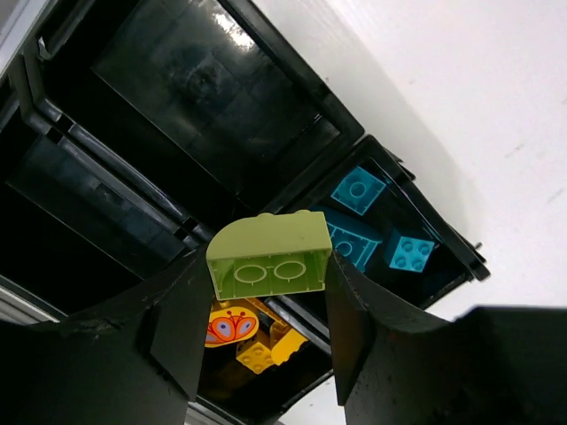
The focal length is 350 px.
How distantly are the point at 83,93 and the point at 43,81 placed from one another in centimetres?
3.8

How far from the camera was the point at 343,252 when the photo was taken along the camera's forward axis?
0.271 metres

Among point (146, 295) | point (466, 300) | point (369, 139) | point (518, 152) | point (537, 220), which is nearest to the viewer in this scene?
point (146, 295)

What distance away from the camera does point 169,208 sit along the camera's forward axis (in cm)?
21.2

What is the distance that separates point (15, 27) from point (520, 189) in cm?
42.8

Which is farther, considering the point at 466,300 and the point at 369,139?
the point at 466,300

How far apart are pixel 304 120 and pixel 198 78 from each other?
0.278 feet

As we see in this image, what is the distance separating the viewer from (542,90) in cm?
27.1

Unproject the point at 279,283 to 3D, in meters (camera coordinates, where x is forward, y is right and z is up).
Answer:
(0.100, -0.001, -0.019)

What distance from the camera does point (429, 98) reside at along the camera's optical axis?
26.9 centimetres

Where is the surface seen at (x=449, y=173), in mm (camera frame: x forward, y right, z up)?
(295, 142, 36)

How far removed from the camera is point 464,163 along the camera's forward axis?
292 mm

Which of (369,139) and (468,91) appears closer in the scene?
(369,139)

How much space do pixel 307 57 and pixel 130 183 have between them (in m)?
0.153

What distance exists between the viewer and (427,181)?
29.7 centimetres

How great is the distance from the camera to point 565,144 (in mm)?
289

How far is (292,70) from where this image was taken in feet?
0.608
